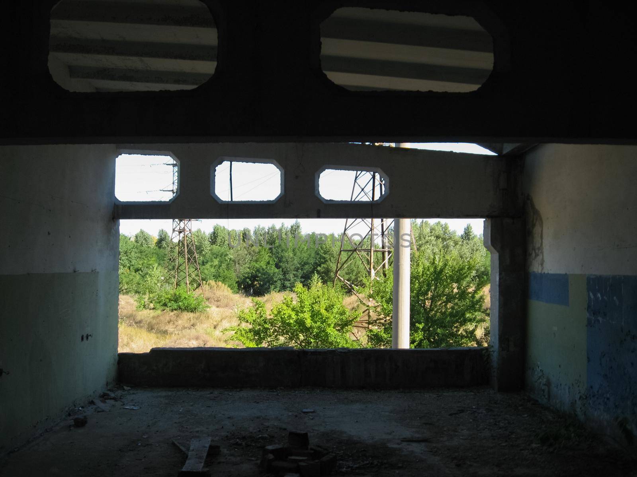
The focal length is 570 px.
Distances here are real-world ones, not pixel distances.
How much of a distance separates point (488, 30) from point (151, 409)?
20.2ft

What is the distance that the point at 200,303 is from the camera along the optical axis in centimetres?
3066

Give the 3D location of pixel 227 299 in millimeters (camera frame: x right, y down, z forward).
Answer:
(-5382, 3608, 33781)

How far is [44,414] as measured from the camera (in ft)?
20.7

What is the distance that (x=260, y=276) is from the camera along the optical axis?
37281 mm

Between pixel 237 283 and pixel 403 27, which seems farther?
pixel 237 283

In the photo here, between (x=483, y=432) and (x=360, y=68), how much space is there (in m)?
4.64

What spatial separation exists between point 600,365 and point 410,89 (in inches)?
169

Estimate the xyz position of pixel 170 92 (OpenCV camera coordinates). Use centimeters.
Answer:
(-82, -82, 316)

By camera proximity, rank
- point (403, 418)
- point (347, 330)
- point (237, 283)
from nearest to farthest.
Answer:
1. point (403, 418)
2. point (347, 330)
3. point (237, 283)

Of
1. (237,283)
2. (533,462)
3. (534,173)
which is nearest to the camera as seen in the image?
(533,462)

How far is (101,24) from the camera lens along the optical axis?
20.4ft

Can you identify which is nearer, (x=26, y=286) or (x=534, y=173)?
(x=26, y=286)

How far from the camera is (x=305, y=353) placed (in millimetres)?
8844

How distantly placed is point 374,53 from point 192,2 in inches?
89.5

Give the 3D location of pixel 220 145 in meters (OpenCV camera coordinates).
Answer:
(-1.47, -1.40, 8.50)

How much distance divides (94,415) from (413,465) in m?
4.07

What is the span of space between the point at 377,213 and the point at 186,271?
22598mm

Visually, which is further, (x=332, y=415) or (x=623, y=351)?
(x=332, y=415)

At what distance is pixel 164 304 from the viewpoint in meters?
30.3

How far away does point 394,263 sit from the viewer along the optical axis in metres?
16.9

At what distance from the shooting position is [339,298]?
67.4ft

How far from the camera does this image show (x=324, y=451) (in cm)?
539
